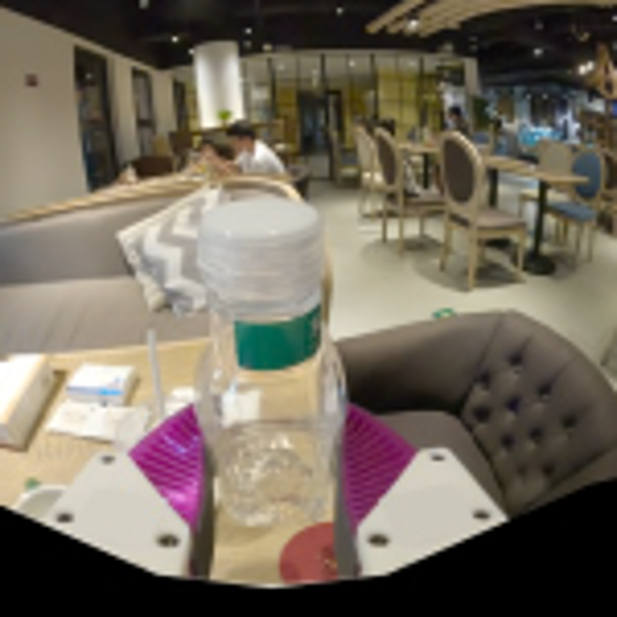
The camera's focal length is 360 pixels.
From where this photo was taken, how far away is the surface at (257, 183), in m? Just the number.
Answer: 1.336
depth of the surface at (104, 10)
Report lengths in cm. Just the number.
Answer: 249.1
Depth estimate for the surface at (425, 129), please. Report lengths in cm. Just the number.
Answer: 499.7
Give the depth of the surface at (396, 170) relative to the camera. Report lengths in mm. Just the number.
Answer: 2471
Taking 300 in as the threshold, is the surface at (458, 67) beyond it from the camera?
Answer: nope
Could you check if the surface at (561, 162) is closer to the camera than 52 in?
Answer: nope
